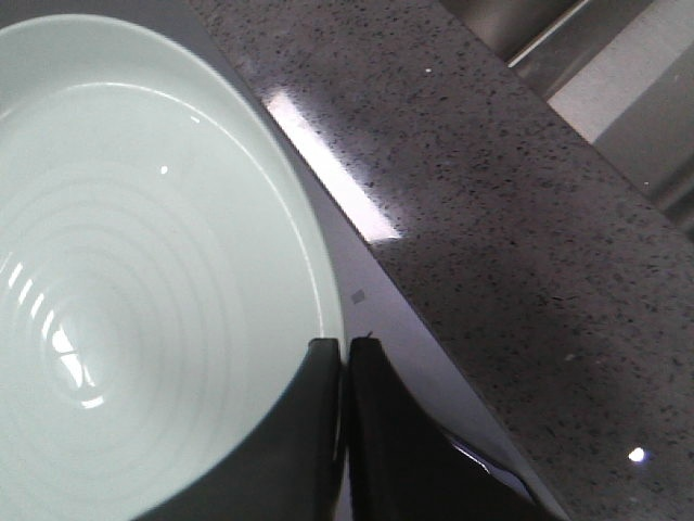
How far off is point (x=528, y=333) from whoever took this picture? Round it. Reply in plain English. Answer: Roughly 24 cm.
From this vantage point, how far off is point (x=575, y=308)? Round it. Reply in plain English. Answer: Around 24 cm.
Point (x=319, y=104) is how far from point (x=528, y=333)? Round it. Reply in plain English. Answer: Roughly 16 cm in a straight line.
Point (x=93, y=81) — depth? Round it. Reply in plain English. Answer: 16 cm, roughly.
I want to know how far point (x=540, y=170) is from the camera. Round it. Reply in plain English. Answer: Its depth is about 26 cm.
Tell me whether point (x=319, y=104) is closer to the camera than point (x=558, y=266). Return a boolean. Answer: False
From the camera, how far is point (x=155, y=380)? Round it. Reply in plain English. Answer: I'd estimate 15 cm.
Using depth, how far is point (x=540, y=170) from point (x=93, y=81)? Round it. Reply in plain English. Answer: Close to 19 cm.
